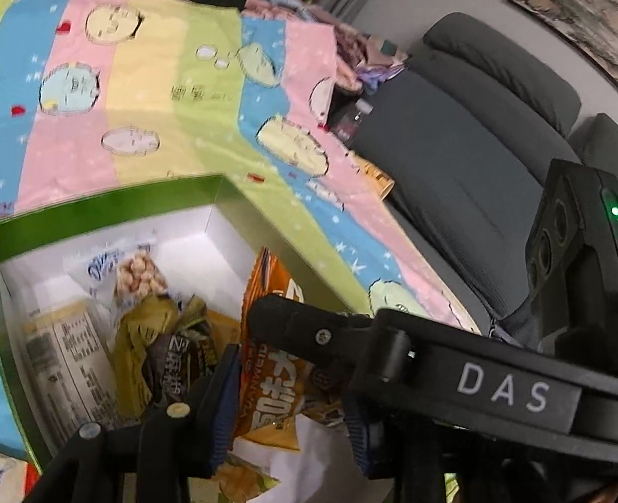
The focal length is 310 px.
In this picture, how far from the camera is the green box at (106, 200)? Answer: 17.4 centimetres.
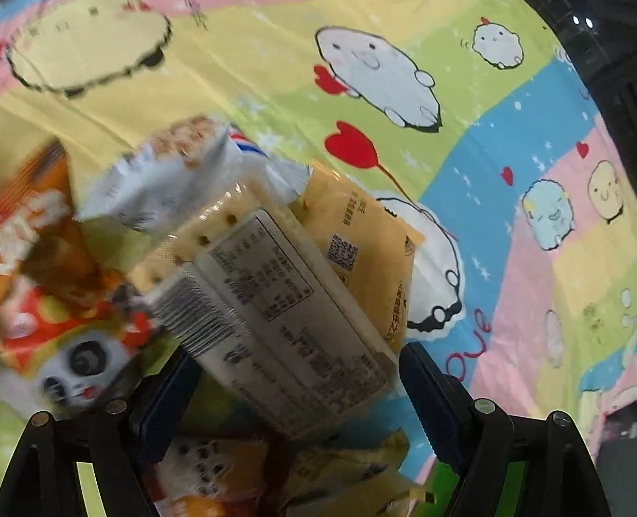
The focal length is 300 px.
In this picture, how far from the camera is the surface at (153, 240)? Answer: 8.1 centimetres.
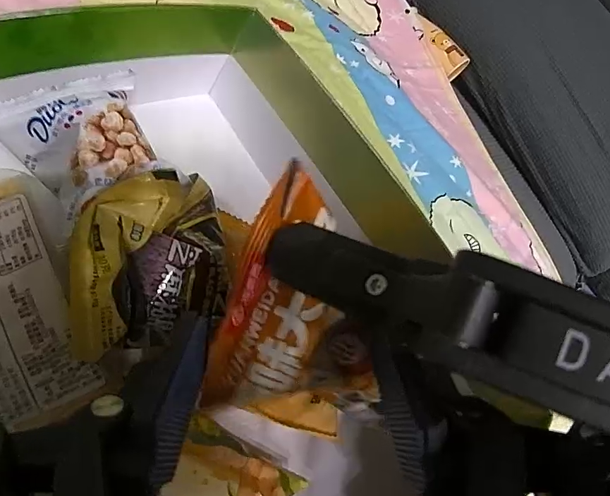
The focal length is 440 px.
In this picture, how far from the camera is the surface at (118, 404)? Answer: 7.6 centimetres.
